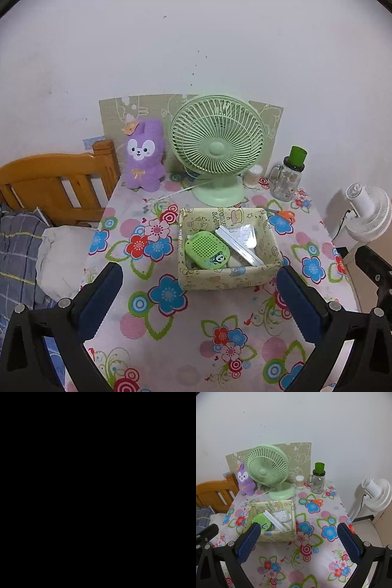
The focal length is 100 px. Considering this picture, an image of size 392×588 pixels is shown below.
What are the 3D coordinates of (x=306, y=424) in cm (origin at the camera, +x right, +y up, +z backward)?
(6.6, 37.9, -45.0)

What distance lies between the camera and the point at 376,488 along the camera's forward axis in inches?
20.04

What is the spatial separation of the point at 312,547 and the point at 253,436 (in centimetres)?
66.1

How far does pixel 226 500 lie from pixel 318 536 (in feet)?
2.810

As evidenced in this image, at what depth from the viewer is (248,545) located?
0.247 feet

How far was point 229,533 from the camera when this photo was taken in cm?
38.3

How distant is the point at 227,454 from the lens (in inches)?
20.68

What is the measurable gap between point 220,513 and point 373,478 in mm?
1351

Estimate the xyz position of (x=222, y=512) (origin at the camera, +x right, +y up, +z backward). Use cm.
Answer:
(-80.6, -23.4, -83.9)

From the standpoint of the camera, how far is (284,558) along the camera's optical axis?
0.978 feet

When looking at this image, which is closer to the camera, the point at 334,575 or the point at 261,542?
the point at 334,575

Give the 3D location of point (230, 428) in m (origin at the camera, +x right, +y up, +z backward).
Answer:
(-0.414, 0.402, -0.418)

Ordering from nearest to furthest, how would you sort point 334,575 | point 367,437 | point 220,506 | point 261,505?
point 334,575 < point 261,505 < point 367,437 < point 220,506

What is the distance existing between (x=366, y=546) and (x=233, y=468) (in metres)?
0.777

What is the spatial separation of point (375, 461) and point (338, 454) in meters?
0.390

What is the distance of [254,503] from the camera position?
0.411 meters

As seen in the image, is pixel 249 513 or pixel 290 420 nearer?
pixel 249 513

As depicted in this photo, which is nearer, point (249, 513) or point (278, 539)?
point (278, 539)

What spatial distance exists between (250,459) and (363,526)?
59.87 inches

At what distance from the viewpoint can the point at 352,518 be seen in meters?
0.795

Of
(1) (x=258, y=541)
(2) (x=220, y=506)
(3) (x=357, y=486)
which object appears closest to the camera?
(1) (x=258, y=541)

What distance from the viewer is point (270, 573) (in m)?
0.246

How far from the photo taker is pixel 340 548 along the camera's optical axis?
30.3cm
